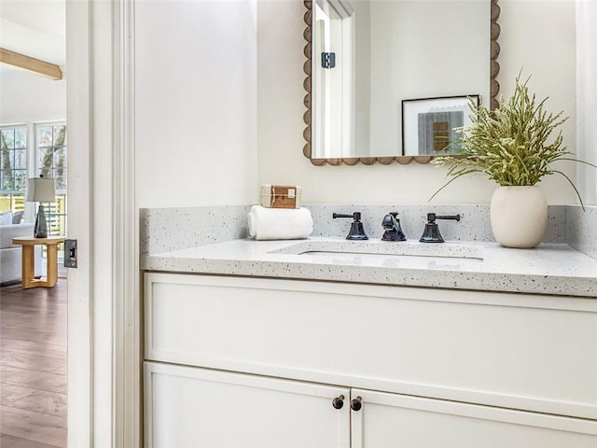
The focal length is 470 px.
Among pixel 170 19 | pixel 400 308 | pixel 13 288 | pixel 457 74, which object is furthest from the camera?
pixel 13 288

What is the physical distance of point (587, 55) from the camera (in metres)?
1.29

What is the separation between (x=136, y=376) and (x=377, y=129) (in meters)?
1.07

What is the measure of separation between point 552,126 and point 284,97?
0.90 meters

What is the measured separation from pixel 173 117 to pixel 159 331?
1.88ft

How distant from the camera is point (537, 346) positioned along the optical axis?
87 cm

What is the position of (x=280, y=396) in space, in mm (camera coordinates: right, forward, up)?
(-41, 1046, -386)

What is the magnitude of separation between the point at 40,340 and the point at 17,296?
1.70 meters

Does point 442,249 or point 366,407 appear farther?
point 442,249

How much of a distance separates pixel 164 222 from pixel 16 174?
21.0 ft

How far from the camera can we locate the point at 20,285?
4.87 meters

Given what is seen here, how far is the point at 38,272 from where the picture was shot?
5.09 m

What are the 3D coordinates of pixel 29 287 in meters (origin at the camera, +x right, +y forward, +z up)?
(-2.70, 4.68, -0.63)

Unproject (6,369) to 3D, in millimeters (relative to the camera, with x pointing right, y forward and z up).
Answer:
(-1521, 2432, -757)

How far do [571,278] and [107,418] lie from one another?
1043 millimetres

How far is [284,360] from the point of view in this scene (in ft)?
3.42

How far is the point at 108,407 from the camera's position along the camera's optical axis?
3.60 ft

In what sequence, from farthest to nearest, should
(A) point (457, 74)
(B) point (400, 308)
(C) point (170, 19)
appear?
1. (A) point (457, 74)
2. (C) point (170, 19)
3. (B) point (400, 308)

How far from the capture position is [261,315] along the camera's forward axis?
1.06 meters

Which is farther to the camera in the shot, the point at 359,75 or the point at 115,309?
the point at 359,75

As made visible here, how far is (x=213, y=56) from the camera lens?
4.88ft

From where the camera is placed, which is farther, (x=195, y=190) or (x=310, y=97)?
(x=310, y=97)

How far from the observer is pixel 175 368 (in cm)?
113
